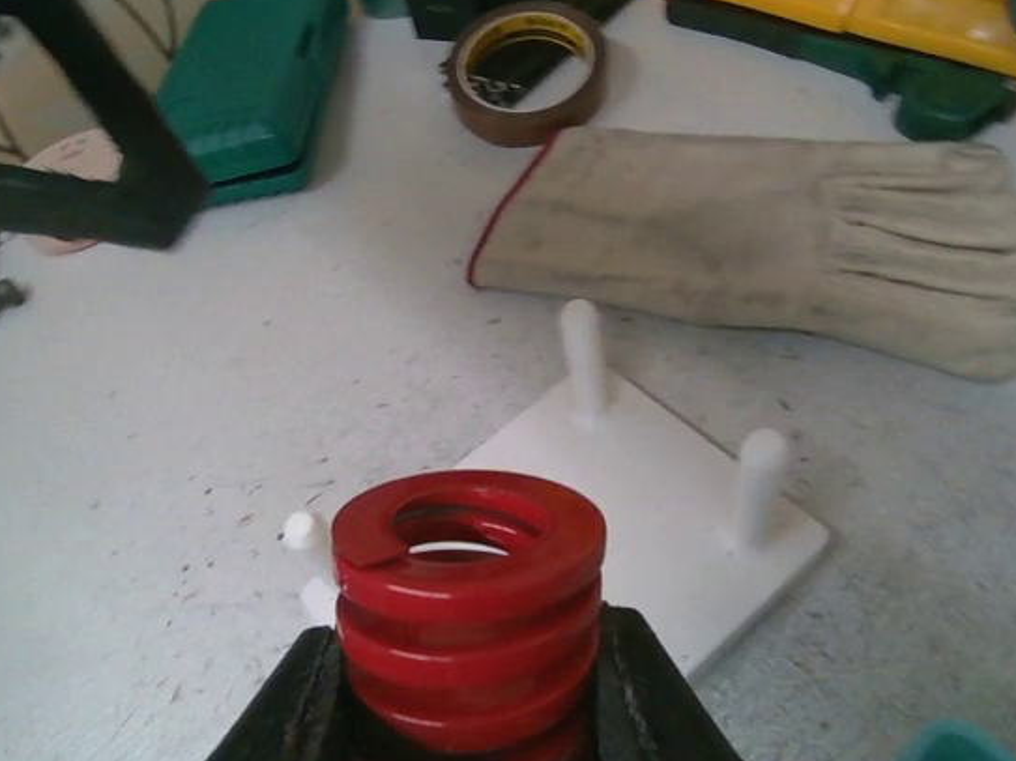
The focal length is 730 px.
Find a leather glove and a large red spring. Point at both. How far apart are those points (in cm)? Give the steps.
Leather glove: at (794, 247), depth: about 31.2 cm
Large red spring: at (466, 612), depth: about 7.4 cm
Gap in the image plane: about 17.1 cm
Depth gap = 31.2 - 7.4 = 23.8 cm
Distance = sqrt(gap in the image plane^2 + depth gap^2) = sqrt(17.1^2 + 23.8^2) = 29.3 cm
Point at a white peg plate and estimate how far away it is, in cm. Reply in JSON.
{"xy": [653, 500], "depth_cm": 28.4}
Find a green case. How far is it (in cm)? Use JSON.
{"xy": [251, 60], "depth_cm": 48.2}
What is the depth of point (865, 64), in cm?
39.0
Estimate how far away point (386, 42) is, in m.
0.55
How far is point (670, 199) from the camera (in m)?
0.36
